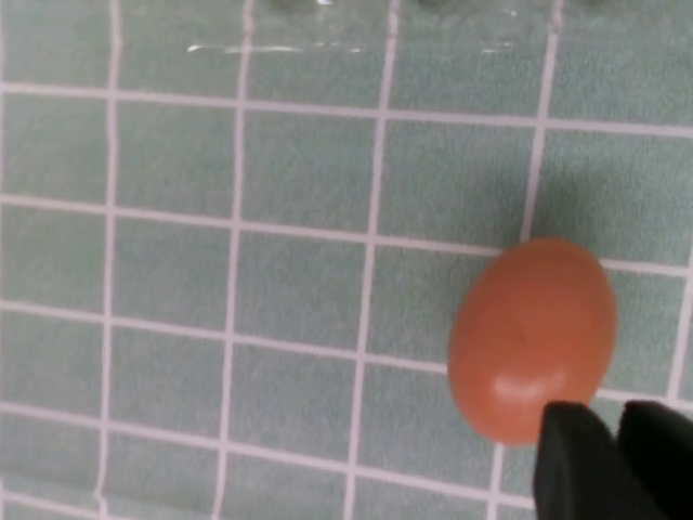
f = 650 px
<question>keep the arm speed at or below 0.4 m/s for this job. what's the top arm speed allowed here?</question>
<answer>the arm can go up to 0.4 m/s.</answer>
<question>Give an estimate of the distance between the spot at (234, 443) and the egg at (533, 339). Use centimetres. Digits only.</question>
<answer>12.5</answer>
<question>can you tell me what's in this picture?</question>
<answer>a reddish-brown egg-shaped object sits on a grey-green cloth with pale grid lines, with dark gripper tips at the bottom right and the edge of something clear at the top.</answer>
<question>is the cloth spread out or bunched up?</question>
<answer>spread out, mostly flat</answer>
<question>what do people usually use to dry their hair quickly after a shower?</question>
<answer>a hair dryer</answer>
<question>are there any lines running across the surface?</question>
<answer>yes, pale crossing lines</answer>
